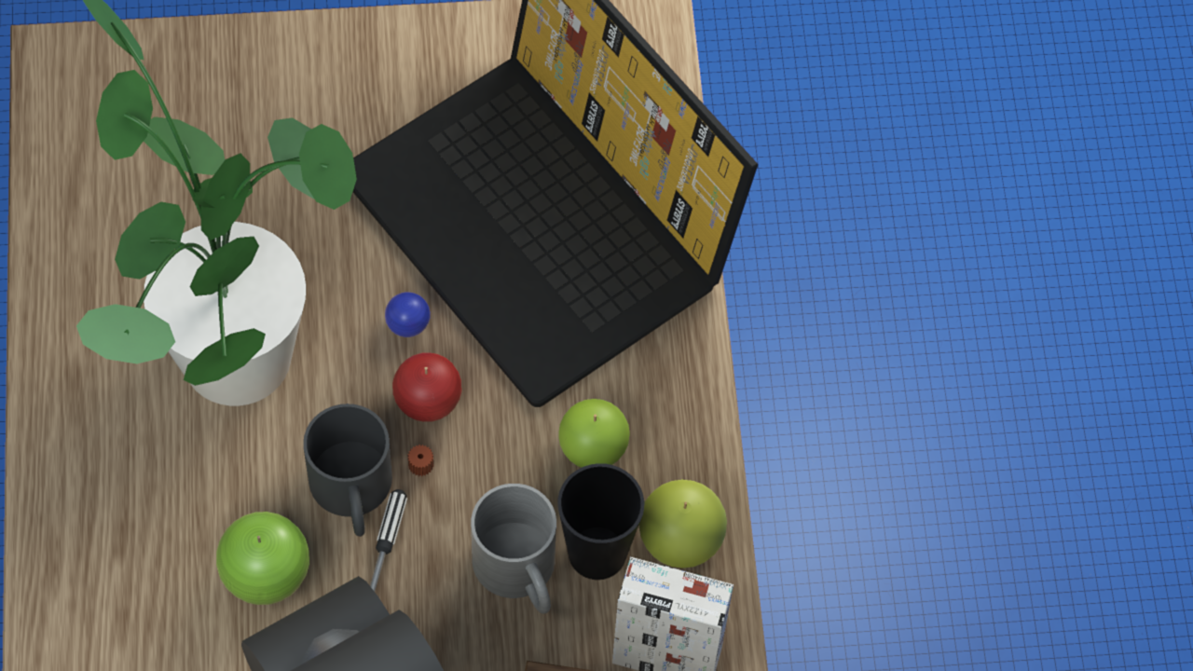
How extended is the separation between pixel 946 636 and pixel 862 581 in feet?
0.386

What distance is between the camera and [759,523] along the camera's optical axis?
3.438 metres

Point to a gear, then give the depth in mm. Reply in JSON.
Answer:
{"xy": [420, 460], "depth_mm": 2669}

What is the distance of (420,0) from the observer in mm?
3760

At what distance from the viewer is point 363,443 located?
2.691 m

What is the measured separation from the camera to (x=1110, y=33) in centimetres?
376.7

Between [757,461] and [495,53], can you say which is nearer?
[495,53]

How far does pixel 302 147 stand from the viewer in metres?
2.362

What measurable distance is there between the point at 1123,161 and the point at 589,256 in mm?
1136

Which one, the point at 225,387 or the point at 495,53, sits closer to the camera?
the point at 225,387

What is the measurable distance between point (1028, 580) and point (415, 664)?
131.0 centimetres

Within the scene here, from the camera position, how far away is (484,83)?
2.864 metres

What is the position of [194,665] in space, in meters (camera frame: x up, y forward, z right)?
(-0.296, 2.592, -0.360)

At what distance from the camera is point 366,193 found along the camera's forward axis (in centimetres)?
280.4

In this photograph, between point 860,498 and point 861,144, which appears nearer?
point 860,498

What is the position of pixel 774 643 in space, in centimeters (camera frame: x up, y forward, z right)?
(-35.8, 337.0, 20.8)

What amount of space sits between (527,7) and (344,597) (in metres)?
0.685

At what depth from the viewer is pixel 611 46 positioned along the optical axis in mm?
2704

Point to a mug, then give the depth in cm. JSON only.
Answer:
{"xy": [514, 543], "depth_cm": 265.0}
